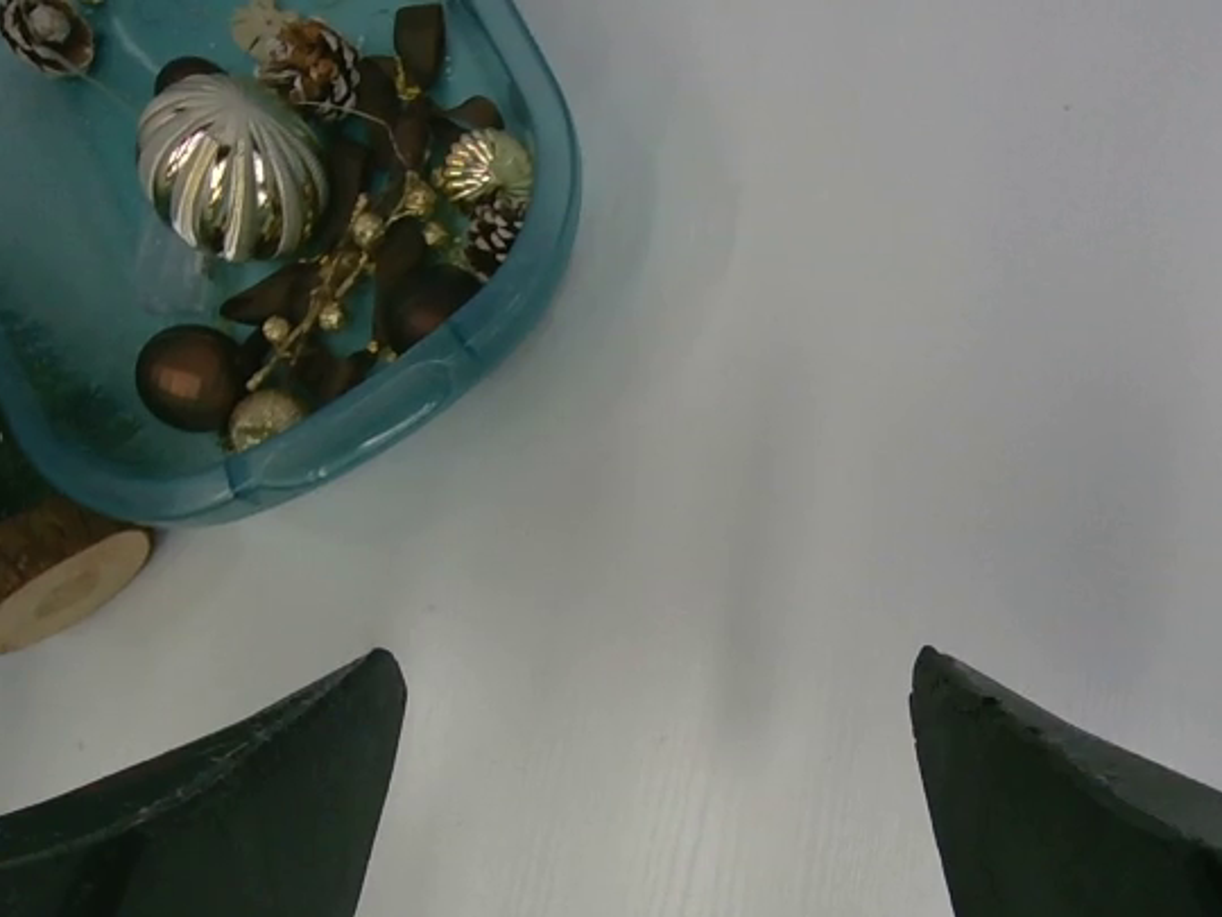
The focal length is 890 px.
From the lens, the teal tray at (53, 220) is about 16 in away.
The direct distance between the teal tray at (53, 220) and the brown ball at (188, 372) works out to 5 in.
The photo places the brown ball at (188, 372) at a depth of 15 in.
